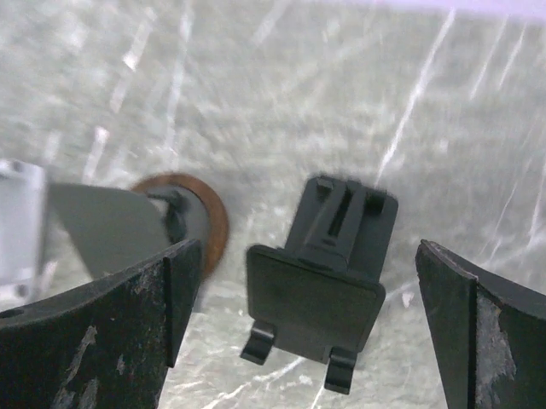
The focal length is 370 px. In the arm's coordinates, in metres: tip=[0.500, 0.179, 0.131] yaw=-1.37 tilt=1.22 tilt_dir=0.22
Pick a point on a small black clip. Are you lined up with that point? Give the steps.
Small black clip: pixel (312, 279)
Where the gripper would land if lowered vertically: (313, 261)
Gap right in the image ~ -0.001 m
Gap up in the image ~ -0.008 m
Image right, in the arm's axes = (cos(yaw), sin(yaw)) = (cos(-1.37), sin(-1.37)) = (0.199, -0.980)
Image up, in the arm's axes = (-sin(yaw), cos(yaw)) = (0.980, 0.199)
Move = gap right * image right + gap up * image up = -0.001 * (0.199, -0.980) + (-0.008) * (0.980, 0.199) = (-0.008, -0.001) m
Goal = tip + move = (0.500, 0.179) + (-0.008, -0.001) = (0.492, 0.178) m
Distance to move = sqrt((-0.008)**2 + (-0.001)**2) = 0.008 m
Lined up (within 0.02 m)? 0.008 < 0.02, so yes
